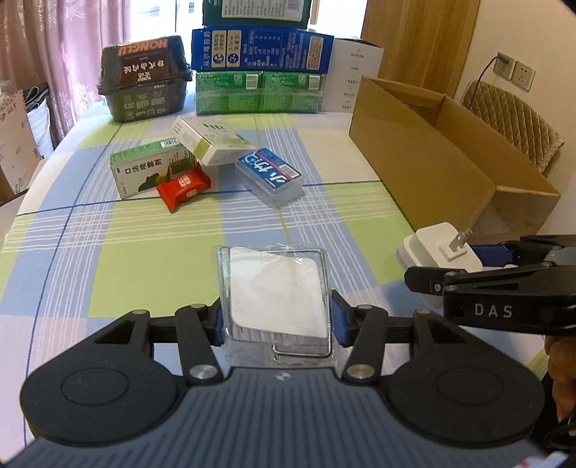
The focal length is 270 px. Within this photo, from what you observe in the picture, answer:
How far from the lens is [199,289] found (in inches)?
9.32

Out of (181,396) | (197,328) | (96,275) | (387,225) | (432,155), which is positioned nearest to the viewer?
(181,396)

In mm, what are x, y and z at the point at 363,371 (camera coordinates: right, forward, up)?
(21, 60, -36)

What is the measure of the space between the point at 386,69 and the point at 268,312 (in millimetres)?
848

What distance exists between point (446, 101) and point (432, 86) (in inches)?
18.30

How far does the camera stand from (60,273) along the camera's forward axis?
0.219 meters

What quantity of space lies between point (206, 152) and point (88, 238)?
0.175 m

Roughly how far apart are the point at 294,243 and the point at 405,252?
0.430 feet

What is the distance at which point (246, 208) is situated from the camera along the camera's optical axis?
0.322 meters

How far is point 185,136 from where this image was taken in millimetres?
280

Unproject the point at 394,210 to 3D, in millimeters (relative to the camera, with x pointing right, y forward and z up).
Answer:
(152, 348, 27)

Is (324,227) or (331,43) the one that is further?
(331,43)

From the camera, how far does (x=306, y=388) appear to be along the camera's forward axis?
55 mm

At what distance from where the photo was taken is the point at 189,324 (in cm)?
8.5

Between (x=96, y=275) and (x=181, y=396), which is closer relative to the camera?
(x=181, y=396)

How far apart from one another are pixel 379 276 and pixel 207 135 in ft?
0.804

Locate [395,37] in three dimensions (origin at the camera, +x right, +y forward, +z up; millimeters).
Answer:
(338, 606, 583)

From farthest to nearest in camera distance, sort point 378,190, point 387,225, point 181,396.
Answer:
point 378,190 → point 387,225 → point 181,396

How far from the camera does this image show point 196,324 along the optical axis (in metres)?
0.087

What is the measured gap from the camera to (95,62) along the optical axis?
0.954m

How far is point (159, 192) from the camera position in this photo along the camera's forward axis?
314 millimetres

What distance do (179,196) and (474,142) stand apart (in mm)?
503

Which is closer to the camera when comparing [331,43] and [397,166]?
[397,166]
